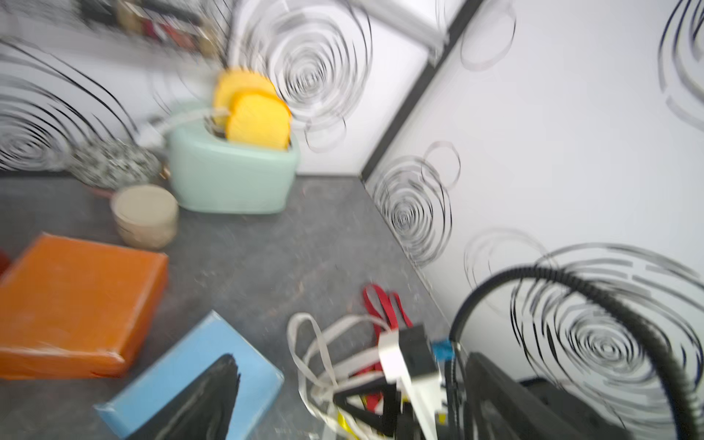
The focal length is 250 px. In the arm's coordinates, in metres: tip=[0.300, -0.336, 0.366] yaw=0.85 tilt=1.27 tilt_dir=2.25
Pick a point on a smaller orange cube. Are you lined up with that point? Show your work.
Smaller orange cube: pixel (81, 290)
Going straight down, the gripper lands: below the picture
Error right in the picture ≈ -0.203 m
Error up in the picture ≈ 0.117 m
Picture right, in the arm's axes = (cos(yaw), sin(yaw)) = (cos(0.85), sin(0.85)) = (0.660, 0.751)
Picture up, in the arm's axes = (-sin(yaw), cos(yaw)) = (-0.751, 0.660)
Move = error right × picture right + error up × picture up = -0.203 × (0.660, 0.751) + 0.117 × (-0.751, 0.660) = (-0.222, -0.075) m
Target = tip + move = (0.300, -0.336) + (-0.222, -0.075) = (0.078, -0.411) m
Distance to move = √((-0.222)² + (-0.075)²) = 0.234 m
Lined up (within 0.02 m)? 0.234 ≥ 0.02, so no
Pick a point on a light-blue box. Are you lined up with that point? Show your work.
Light-blue box: pixel (213, 340)
Going straight down, the gripper lands: below the picture
Error right in the picture ≈ -0.047 m
Error up in the picture ≈ 0.089 m
Picture right, in the arm's axes = (cos(yaw), sin(yaw)) = (cos(0.85), sin(0.85)) = (0.660, 0.751)
Picture up, in the arm's axes = (-sin(yaw), cos(yaw)) = (-0.751, 0.660)
Move = error right × picture right + error up × picture up = -0.047 × (0.660, 0.751) + 0.089 × (-0.751, 0.660) = (-0.098, 0.023) m
Target = tip + move = (0.300, -0.336) + (-0.098, 0.023) = (0.202, -0.313) m
Distance to move = √((-0.098)² + 0.023²) = 0.101 m
Lined up (within 0.02 m)? 0.101 ≥ 0.02, so no
